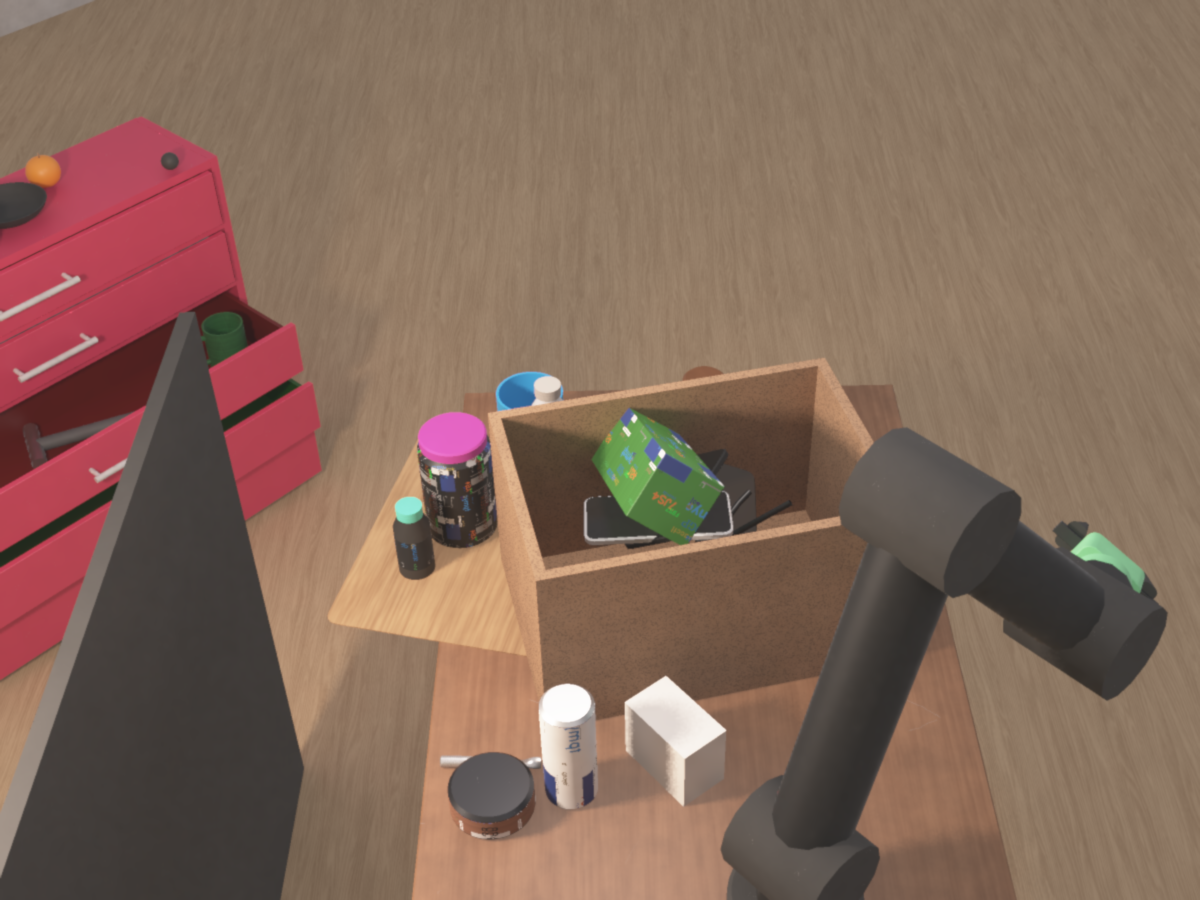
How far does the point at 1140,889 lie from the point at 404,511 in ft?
4.488

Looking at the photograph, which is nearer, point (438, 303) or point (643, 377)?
point (643, 377)

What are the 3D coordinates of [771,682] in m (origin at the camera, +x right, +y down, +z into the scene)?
(0.182, 0.247, 1.617)

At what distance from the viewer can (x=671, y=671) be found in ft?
5.143

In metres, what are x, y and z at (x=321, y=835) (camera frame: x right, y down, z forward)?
(-0.448, 0.619, 2.447)

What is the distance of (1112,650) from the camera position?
50.52 inches

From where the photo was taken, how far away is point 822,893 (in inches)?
50.63

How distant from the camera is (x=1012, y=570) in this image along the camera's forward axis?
121.1 centimetres

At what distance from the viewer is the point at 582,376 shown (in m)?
3.347

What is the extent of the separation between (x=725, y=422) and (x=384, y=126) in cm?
277.3

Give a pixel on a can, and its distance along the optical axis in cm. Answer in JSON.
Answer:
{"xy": [491, 795], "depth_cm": 147.9}

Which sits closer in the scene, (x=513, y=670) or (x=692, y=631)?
(x=692, y=631)

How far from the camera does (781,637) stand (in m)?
1.574

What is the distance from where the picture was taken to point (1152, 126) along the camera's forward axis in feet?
13.548

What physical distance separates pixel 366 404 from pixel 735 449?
169.3cm

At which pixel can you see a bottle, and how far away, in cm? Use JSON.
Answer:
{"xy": [413, 540], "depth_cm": 171.2}

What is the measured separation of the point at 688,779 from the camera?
148.3 cm

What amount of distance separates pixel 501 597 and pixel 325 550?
4.233ft
